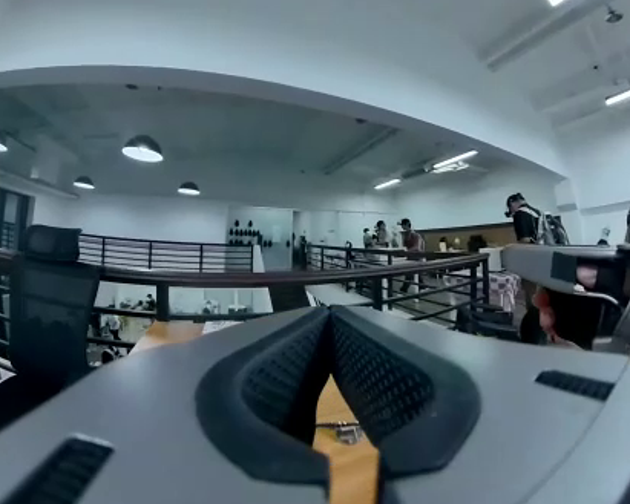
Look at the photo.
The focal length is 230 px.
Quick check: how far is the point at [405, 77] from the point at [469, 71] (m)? 1.63 metres
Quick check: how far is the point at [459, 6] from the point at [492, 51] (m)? 1.34 metres
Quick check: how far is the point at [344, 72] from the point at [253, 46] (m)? 0.86 metres
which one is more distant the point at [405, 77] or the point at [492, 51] The point at [492, 51] is further away.
